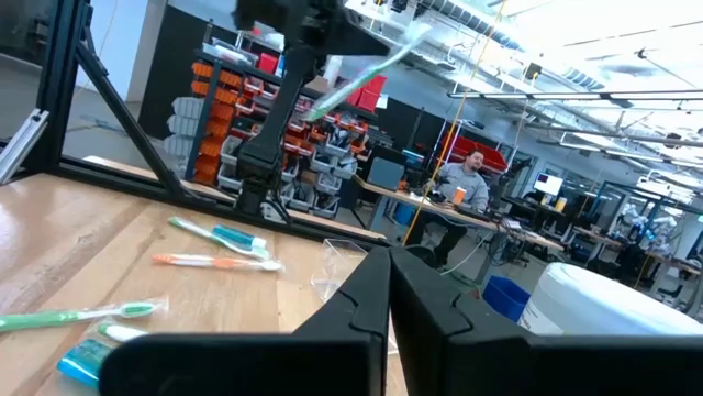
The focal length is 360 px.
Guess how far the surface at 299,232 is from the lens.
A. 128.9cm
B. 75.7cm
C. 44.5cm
B. 75.7cm
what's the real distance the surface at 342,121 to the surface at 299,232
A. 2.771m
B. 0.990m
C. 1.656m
C. 1.656m
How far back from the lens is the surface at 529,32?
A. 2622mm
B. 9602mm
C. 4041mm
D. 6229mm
C. 4041mm
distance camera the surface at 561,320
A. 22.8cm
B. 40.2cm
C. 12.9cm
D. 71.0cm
A. 22.8cm
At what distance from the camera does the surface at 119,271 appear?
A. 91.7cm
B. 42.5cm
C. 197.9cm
B. 42.5cm
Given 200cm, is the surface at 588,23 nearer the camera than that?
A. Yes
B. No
B. No
